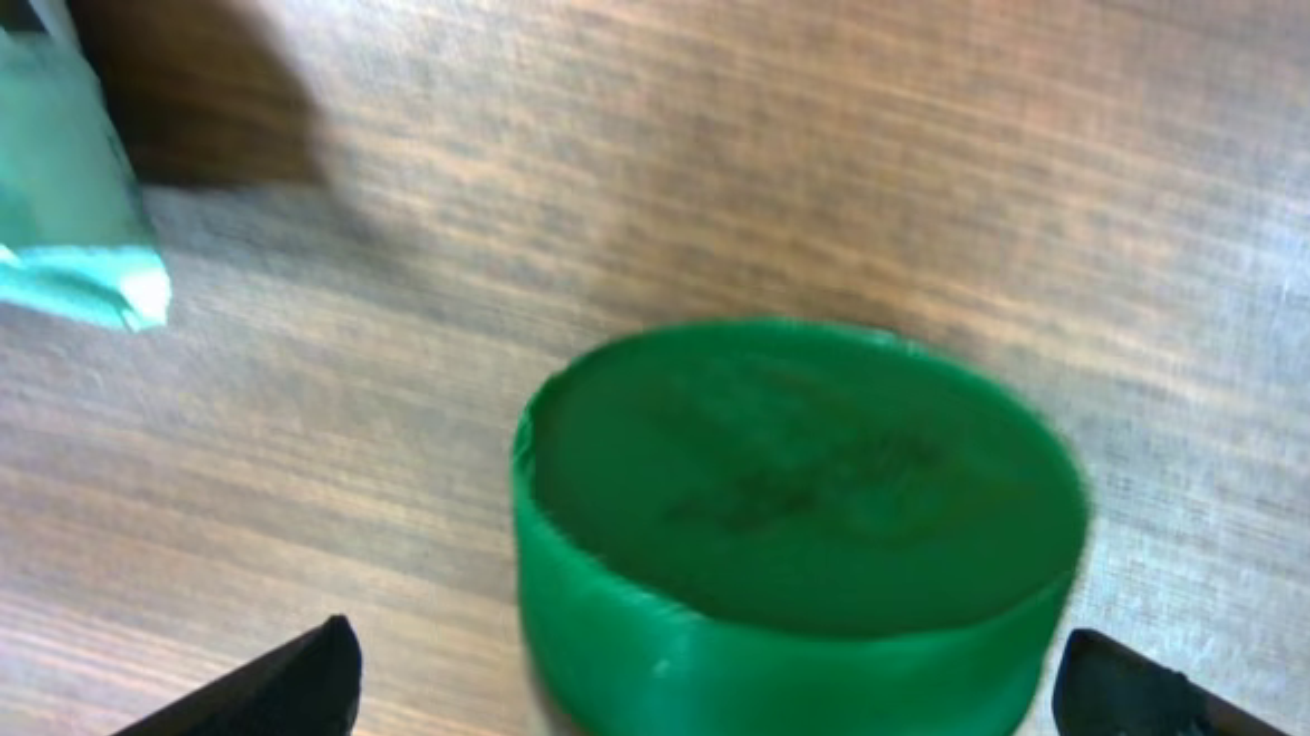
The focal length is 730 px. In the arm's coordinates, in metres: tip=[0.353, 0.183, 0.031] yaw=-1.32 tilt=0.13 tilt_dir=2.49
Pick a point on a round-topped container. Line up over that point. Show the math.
Round-topped container: pixel (737, 679)
Going straight down, the gripper lands at: (705, 664)
Error right in the picture ≈ 0.004 m
Error up in the picture ≈ 0.005 m, ignoring height (the point only appears below the landing spot because of the viewpoint)
Picture right, in the arm's axes = (cos(yaw), sin(yaw)) = (cos(-1.32), sin(-1.32)) = (0.248, -0.969)
Picture up, in the arm's axes = (-sin(yaw), cos(yaw)) = (0.969, 0.248)
Move = error right · picture right + error up · picture up = 0.004 · (0.248, -0.969) + 0.005 · (0.969, 0.248) = (0.006, -0.003) m
New position = tip + move = (0.353, 0.183) + (0.006, -0.003) = (0.359, 0.180) m
Length of the move = √(0.006² + (-0.003)²) = 0.007 m
Lined up before moving (within 0.02 m)? 0.007 < 0.02, so yes
